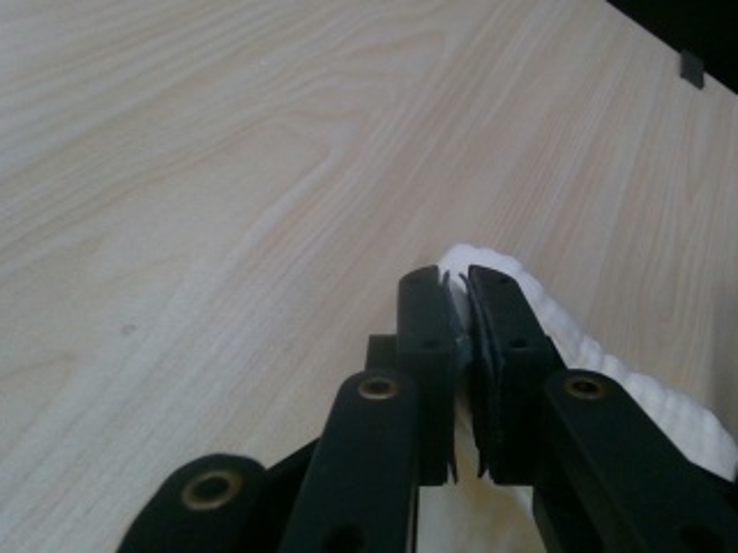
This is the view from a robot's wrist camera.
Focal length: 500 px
Checking: how far is pixel (51,31) from my camera right now? Report lengths in mm. Just the number. 188
What's the distance to pixel (409,35) from the camera position? Report lengths in mm. Just the number. 265
Would you say pixel (589,425) lies more than 120 mm from where the camera is? no
Could you work out the distance between pixel (409,35) and pixel (589,425)? Report lengths in mm. Just the number. 252
What's the range from the camera to pixel (192,127)? Report lengths in mm. Just the number. 186
